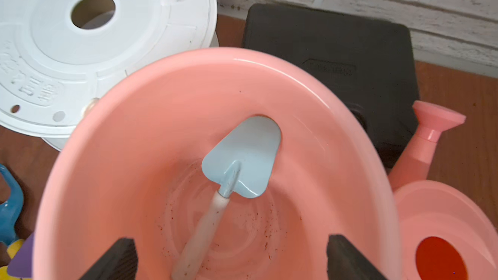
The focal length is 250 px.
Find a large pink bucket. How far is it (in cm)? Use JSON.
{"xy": [331, 171], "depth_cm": 20.5}
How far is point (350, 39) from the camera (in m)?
0.345
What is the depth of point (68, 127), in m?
0.260
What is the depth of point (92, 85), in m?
0.281
